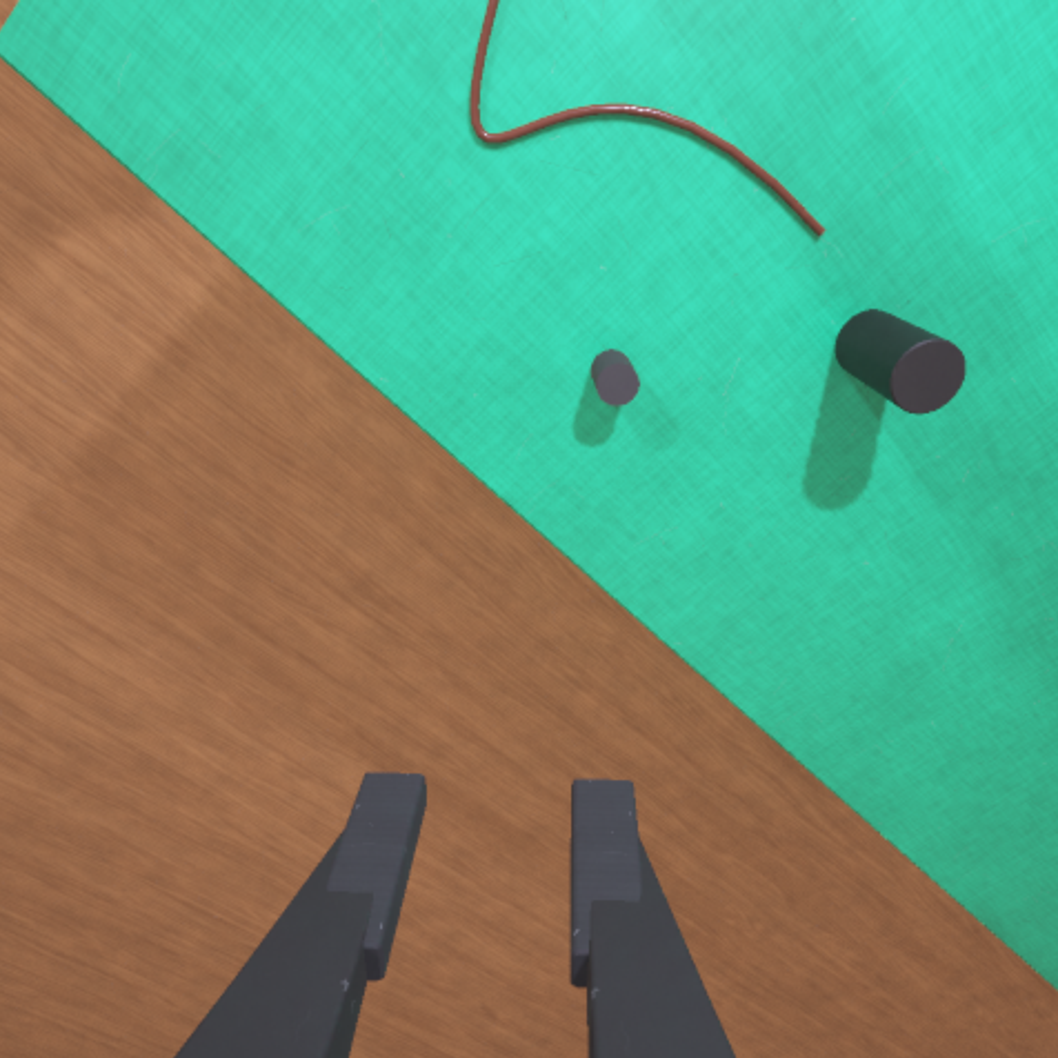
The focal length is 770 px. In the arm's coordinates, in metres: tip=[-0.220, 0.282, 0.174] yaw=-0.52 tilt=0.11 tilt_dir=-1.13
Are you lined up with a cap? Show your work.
Cap: pixel (614, 376)
Where the gripper would land: (500, 368)
Gap right in the picture ≈ 0.052 m
Gap up in the picture ≈ 0.003 m
Picture right, in the arm's axes = (cos(yaw), sin(yaw)) = (cos(-0.52), sin(-0.52)) = (0.868, -0.497)
Picture up, in the arm's axes = (-sin(yaw), cos(yaw)) = (0.497, 0.868)
Move = gap right × picture right + gap up × picture up = 0.052 × (0.868, -0.497) + 0.003 × (0.497, 0.868) = (0.047, -0.023) m
Target = tip + move = (-0.220, 0.282) + (0.047, -0.023) = (-0.173, 0.259) m
Distance to move = √(0.047² + (-0.023)²) = 0.052 m
Lined up (within 0.02 m)? 0.052 ≥ 0.02, so no
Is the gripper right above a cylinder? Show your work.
Cylinder: pixel (901, 361)
Where the gripper would land: (500, 368)
Gap right in the picture ≈ 0.167 m
Gap up in the picture ≈ 0.021 m
Picture right, in the arm's axes = (cos(yaw), sin(yaw)) = (cos(-0.52), sin(-0.52)) = (0.868, -0.497)
Picture up, in the arm's axes = (-sin(yaw), cos(yaw)) = (0.497, 0.868)
Move = gap right × picture right + gap up × picture up = 0.167 × (0.868, -0.497) + 0.021 × (0.497, 0.868) = (0.155, -0.065) m
Target = tip + move = (-0.220, 0.282) + (0.155, -0.065) = (-0.065, 0.217) m
Distance to move = √(0.155² + (-0.065)²) = 0.168 m
Lined up (within 0.02 m)? 0.168 ≥ 0.02, so no
